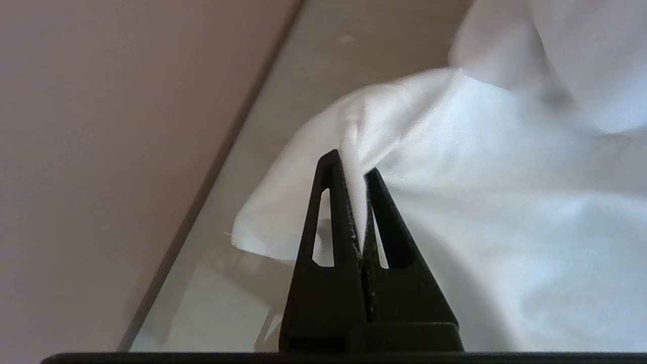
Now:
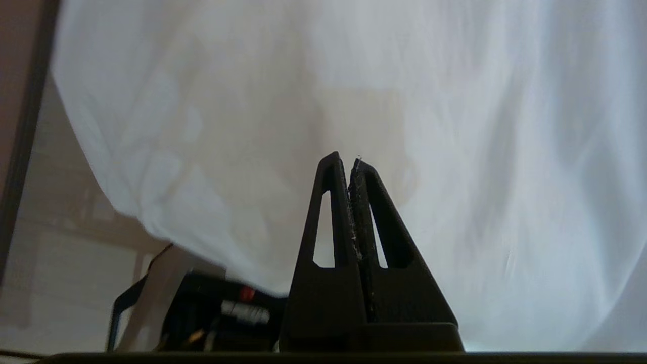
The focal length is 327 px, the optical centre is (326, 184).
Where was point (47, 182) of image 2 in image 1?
[214, 221]
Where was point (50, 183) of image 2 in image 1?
[216, 222]
